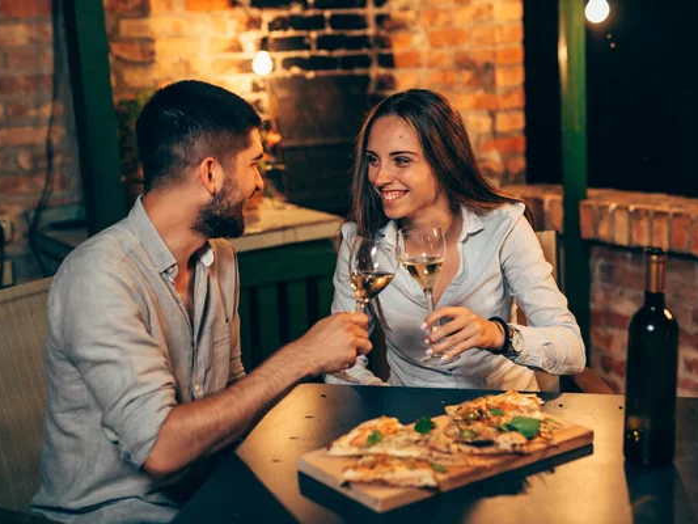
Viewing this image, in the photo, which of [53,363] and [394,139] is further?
[394,139]

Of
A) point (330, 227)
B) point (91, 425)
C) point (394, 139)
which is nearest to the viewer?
point (91, 425)

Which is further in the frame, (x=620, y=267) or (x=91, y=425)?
(x=620, y=267)

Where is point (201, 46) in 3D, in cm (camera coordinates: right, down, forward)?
(-63, -91, 396)

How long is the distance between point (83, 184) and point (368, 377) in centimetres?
197

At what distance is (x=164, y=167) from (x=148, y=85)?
79.7 inches

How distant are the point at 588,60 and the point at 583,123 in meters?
0.48

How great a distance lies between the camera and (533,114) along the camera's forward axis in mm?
4300

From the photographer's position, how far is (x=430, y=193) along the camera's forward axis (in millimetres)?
2458

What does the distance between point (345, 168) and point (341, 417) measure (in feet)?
8.56

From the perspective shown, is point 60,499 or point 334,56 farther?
point 334,56

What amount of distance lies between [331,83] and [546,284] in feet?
7.22

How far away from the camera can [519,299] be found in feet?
7.84

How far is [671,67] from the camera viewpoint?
12.1 ft

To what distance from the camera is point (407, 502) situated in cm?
139

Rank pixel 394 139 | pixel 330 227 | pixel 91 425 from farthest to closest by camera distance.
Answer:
1. pixel 330 227
2. pixel 394 139
3. pixel 91 425

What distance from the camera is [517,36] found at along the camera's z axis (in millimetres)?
3972

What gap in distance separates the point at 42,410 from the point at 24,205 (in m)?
1.81

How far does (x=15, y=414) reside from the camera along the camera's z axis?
2021mm

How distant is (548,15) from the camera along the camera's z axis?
414 centimetres

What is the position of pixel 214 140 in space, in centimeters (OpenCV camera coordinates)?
(-28, -25, 195)

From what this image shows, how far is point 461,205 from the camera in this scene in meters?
2.51

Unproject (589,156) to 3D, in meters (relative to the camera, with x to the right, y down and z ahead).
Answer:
(1.07, -0.47, 4.12)
